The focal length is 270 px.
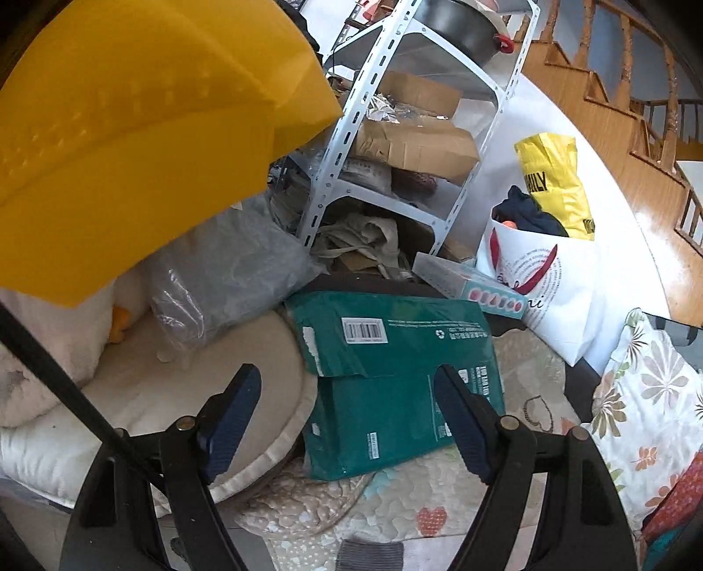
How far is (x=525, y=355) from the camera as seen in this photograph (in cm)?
53.0

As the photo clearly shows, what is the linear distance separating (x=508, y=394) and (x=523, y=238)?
328mm

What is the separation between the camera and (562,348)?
0.527 metres

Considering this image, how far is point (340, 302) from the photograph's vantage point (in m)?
0.323

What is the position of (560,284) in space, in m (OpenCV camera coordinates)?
(0.492, -0.023, 0.481)

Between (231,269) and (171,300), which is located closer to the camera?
(171,300)

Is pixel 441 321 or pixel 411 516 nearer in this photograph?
pixel 411 516

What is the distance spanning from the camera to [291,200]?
96.4cm

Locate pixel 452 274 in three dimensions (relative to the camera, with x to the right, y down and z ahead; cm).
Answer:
(21.1, -4.1, 51.5)

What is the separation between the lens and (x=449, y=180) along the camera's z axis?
0.584 meters

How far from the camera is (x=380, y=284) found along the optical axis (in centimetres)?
40.0

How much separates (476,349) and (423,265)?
12.10 inches

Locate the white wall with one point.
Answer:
(567, 127)

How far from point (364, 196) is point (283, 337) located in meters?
0.417

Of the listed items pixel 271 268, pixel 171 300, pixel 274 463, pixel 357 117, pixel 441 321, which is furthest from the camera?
pixel 357 117

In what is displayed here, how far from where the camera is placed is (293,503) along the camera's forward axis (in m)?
0.200

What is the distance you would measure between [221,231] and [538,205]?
61.8cm

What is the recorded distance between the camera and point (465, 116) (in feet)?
2.113
